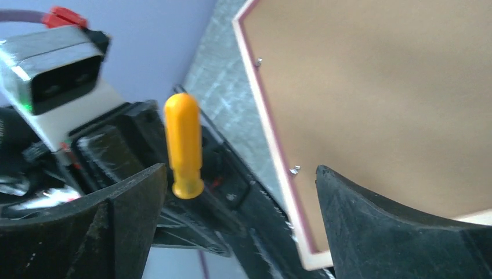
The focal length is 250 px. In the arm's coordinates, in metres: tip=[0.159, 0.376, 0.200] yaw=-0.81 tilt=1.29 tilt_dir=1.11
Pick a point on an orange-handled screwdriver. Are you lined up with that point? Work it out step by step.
Orange-handled screwdriver: at (181, 110)
Spot straight below the gripper: (376, 184)
Error right in the picture ≈ 0.004 m
Error up in the picture ≈ 0.026 m
Picture right, in the arm's axes = (cos(yaw), sin(yaw)) = (cos(-0.81), sin(-0.81)) = (0.689, -0.724)
Picture up, in the arm's axes = (-sin(yaw), cos(yaw)) = (0.724, 0.689)
Move = error right × picture right + error up × picture up = 0.004 × (0.689, -0.724) + 0.026 × (0.724, 0.689) = (0.022, 0.015) m
Target = tip + move = (0.159, 0.376) + (0.022, 0.015) = (0.181, 0.391) m
Length of the move = √(0.022² + 0.015²) = 0.027 m
Lined up (within 0.02 m)? 0.027 ≥ 0.02, so no
